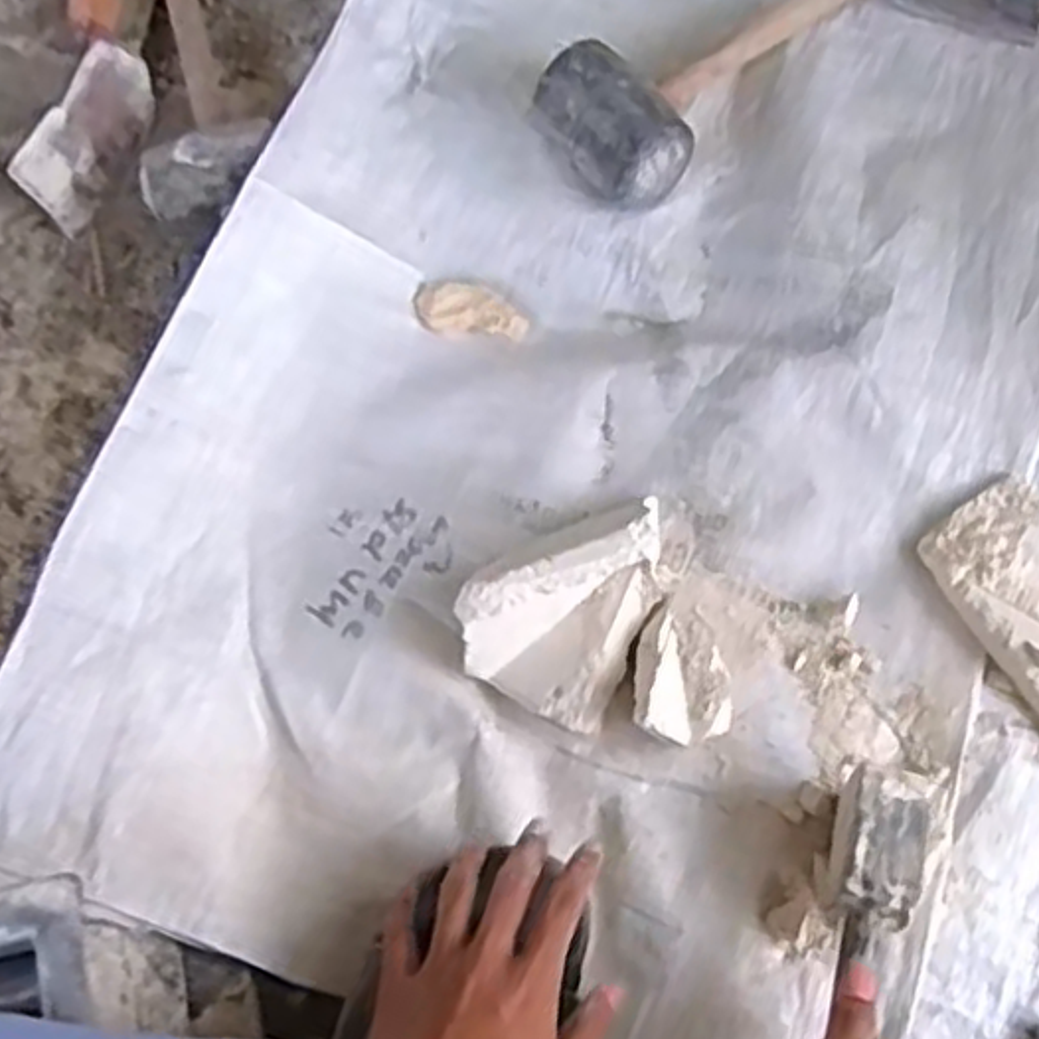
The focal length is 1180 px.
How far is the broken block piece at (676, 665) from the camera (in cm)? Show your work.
Edges: (671, 600), (672, 744)
Physical span ~ 8.3 cm
Apparent span = sqrt((672 - 671)**2 + (744 - 600)**2) = 144 px
Distance = focal length * physical span / apparent span = 1180 * 8.3 / 144 = 68.0 cm
